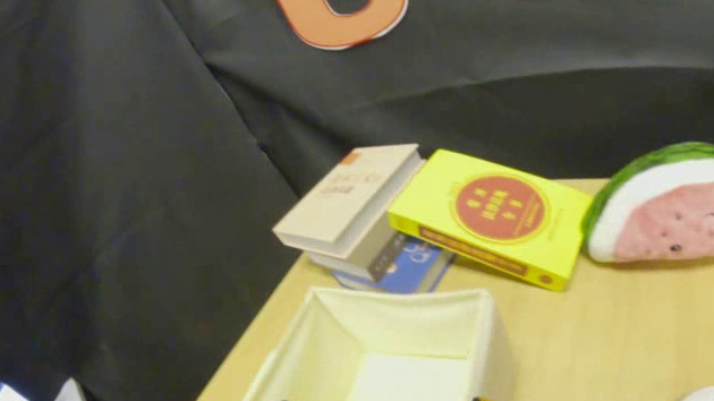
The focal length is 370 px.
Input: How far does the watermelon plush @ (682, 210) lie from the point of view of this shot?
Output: ~28.7 centimeters
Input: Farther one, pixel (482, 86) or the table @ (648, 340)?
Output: pixel (482, 86)
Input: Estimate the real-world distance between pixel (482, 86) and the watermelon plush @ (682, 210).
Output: ~45.3 centimeters
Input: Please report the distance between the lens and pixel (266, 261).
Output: ~101.4 centimeters
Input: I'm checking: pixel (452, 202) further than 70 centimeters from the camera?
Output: no
